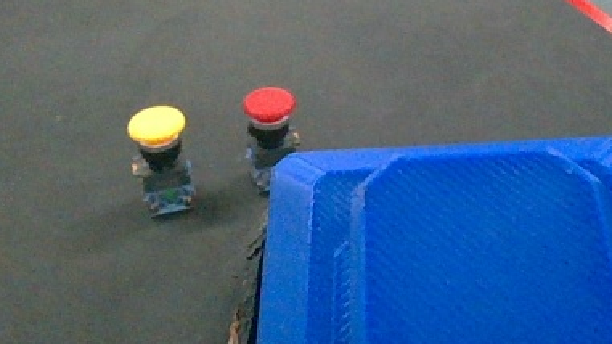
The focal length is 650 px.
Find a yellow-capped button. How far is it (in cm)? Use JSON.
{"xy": [156, 127], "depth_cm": 45.4}
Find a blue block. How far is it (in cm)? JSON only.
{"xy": [466, 296], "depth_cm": 6.5}
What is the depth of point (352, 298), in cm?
6.4
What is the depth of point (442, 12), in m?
0.832
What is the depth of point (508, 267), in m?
0.067
